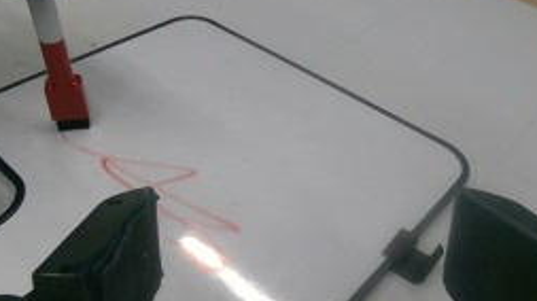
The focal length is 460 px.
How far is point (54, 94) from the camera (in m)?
0.201
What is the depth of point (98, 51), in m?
0.265
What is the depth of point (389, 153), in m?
0.223
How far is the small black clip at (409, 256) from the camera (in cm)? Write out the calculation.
Physical span: about 1.8 cm
Edges: (389, 246), (432, 268)
Span in the image = sqrt((432 - 389)^2 + (268 - 246)^2) = 48 px
Depth = focal length * physical span / span in the image = 460 * 1.8 / 48 = 17.2 cm
